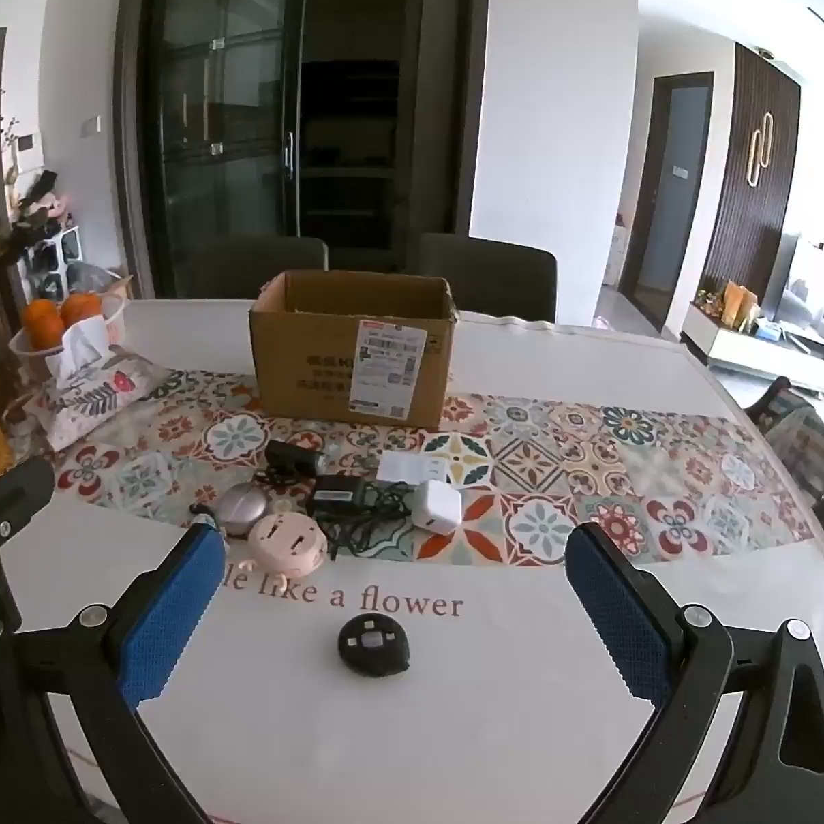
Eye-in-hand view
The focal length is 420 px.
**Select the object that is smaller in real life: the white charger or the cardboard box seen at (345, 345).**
The white charger

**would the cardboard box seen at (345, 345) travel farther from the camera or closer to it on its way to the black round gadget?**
Closer

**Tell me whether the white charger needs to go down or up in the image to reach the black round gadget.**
Down

